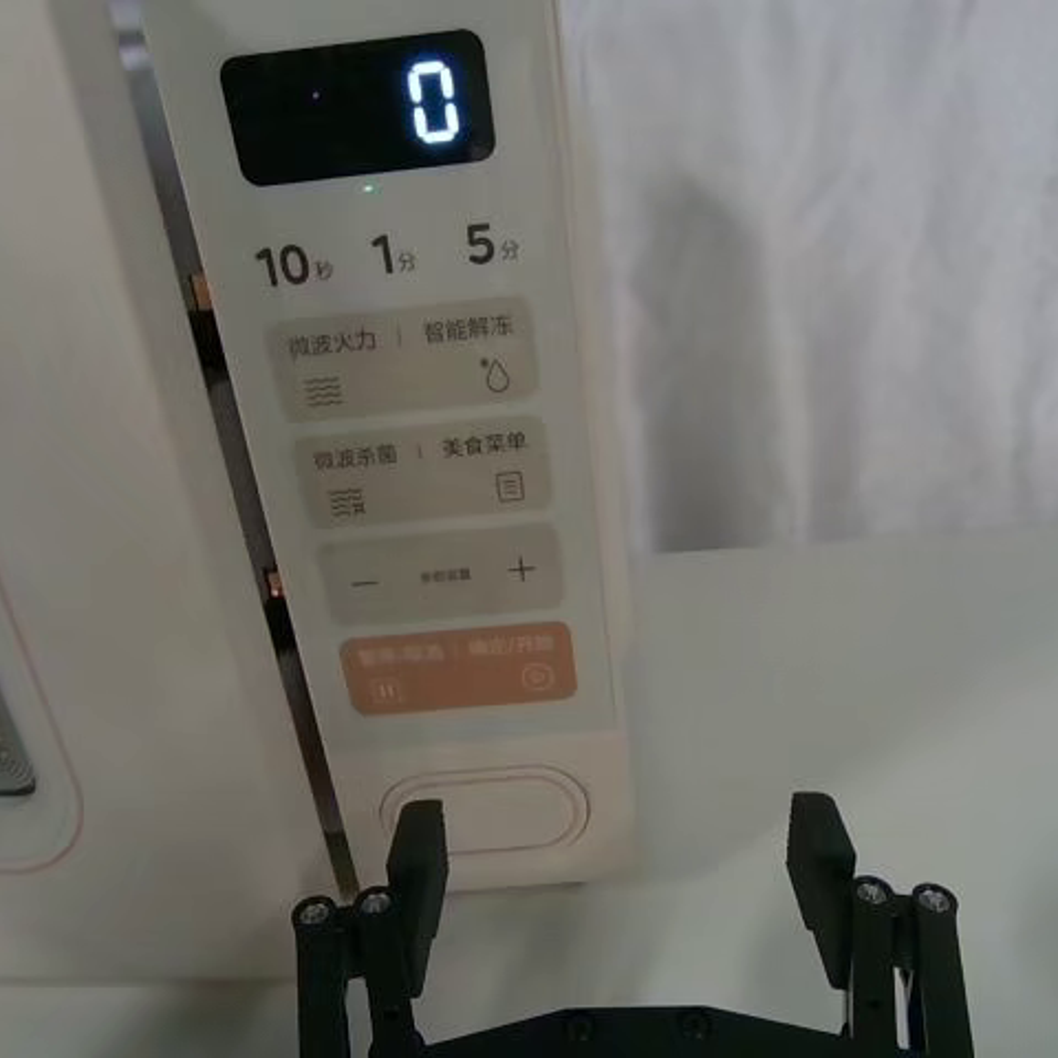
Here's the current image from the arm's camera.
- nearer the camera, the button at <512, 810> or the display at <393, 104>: The display.
